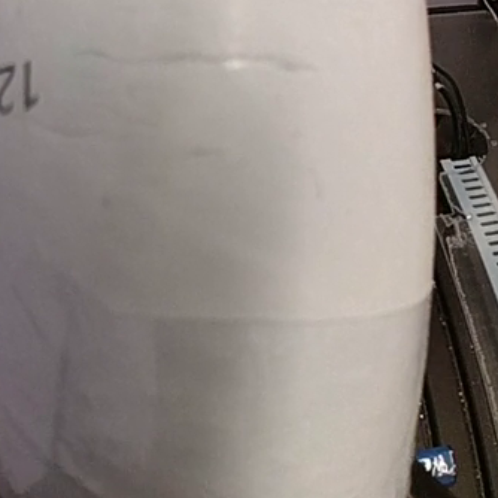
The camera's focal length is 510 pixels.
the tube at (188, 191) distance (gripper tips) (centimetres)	7.1
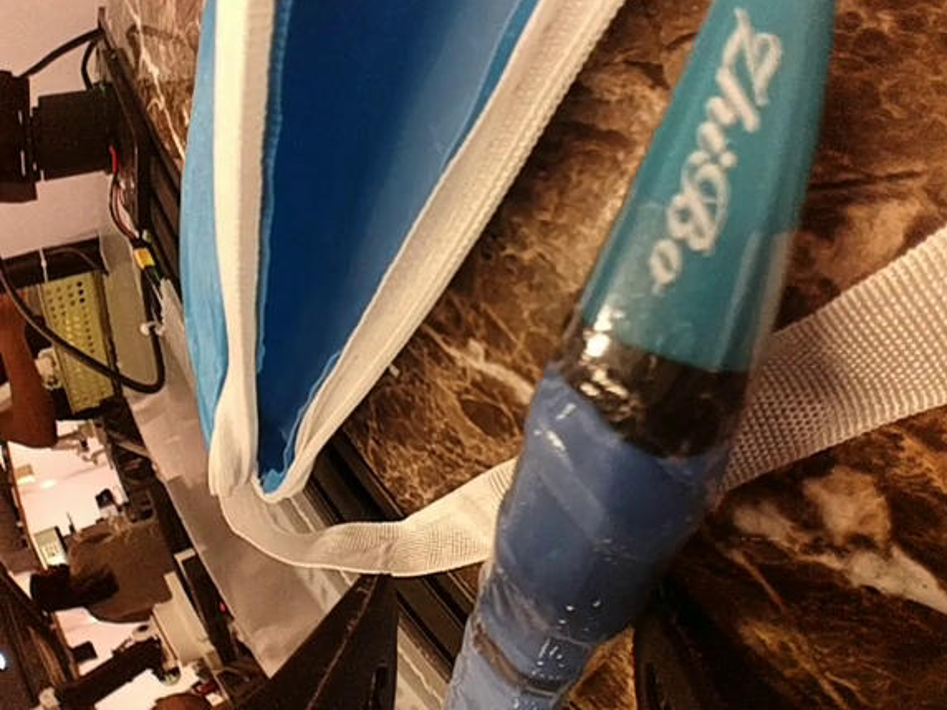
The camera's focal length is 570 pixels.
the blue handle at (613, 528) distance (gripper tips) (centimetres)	4.7
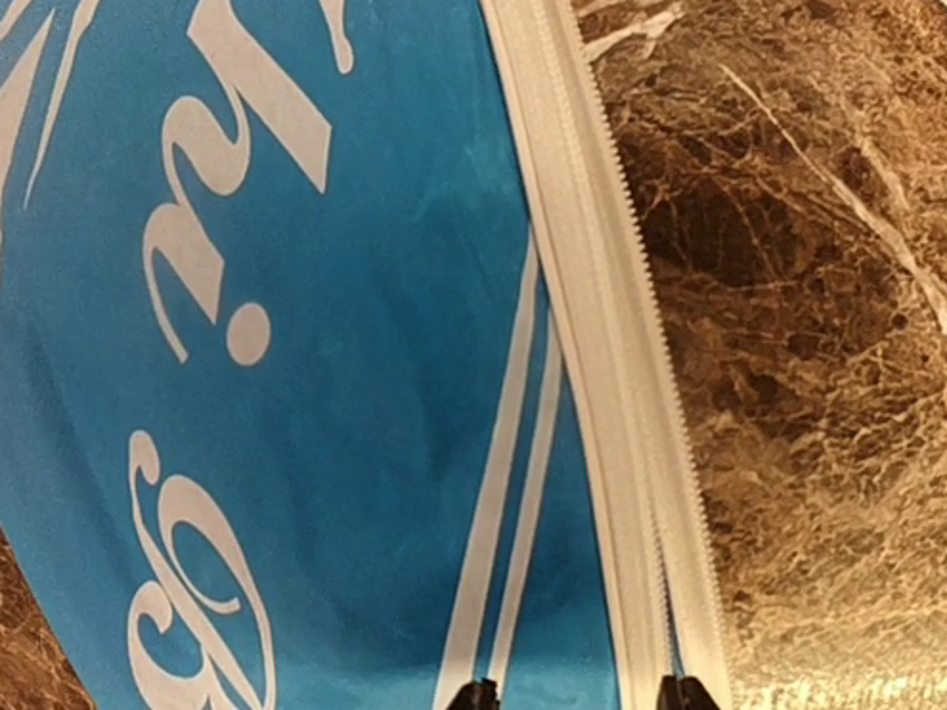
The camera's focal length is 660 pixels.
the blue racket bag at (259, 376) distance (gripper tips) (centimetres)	8.6
